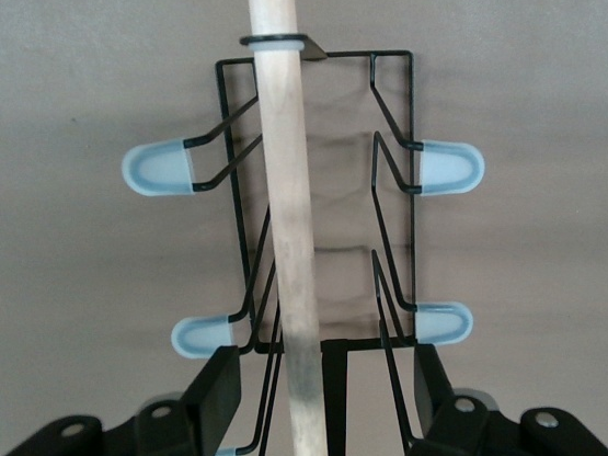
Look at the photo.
How far to the side of the end effector does the rod at (287, 177) lie? Left by 1.0 centimeters.
in gripper-cam coordinates, is the rod at (287, 177) an up move or a down move? Up.
